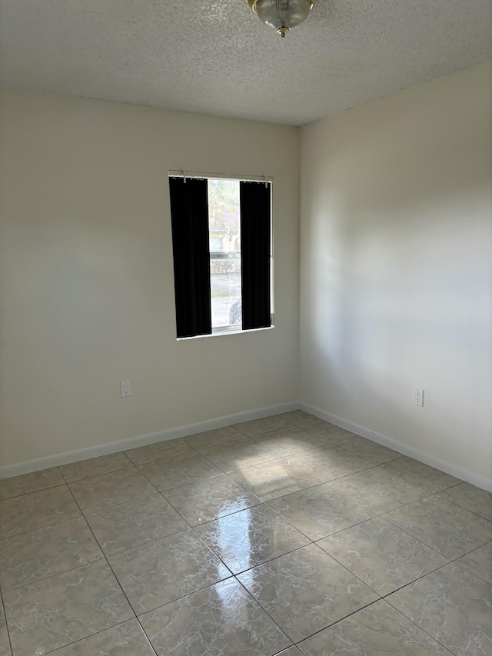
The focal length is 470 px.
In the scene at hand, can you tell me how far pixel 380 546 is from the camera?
2.36 m

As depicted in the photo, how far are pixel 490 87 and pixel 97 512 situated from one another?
326 centimetres

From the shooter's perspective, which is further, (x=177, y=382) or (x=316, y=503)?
(x=177, y=382)

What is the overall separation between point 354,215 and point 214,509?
2323mm

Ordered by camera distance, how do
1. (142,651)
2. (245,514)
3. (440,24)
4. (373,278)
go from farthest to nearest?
(373,278)
(245,514)
(440,24)
(142,651)

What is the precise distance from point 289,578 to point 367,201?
2.56 m

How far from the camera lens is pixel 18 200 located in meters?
3.01

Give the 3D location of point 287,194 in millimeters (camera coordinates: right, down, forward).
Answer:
(354, -1150, 4074)

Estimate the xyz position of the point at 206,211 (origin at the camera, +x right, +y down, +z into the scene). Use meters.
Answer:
(-0.31, -0.90, 3.69)

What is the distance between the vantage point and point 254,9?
1927mm

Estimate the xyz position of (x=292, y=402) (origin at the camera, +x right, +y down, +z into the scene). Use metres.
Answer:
(0.43, 0.69, 4.37)

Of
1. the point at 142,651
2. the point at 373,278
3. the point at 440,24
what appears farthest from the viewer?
the point at 373,278

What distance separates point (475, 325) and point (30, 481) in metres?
2.97

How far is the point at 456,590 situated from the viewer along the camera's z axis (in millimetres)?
2051

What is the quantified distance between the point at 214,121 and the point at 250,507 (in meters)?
2.78

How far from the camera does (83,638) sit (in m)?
1.83

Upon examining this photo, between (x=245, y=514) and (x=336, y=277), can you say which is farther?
(x=336, y=277)

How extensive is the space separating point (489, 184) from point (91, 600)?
9.58 ft

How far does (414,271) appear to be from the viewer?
10.4 ft

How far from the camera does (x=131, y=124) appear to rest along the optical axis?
3.31 m

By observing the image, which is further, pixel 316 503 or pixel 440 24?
pixel 316 503

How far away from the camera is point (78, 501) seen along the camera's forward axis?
2.83 metres

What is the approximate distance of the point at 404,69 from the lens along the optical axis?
2742mm
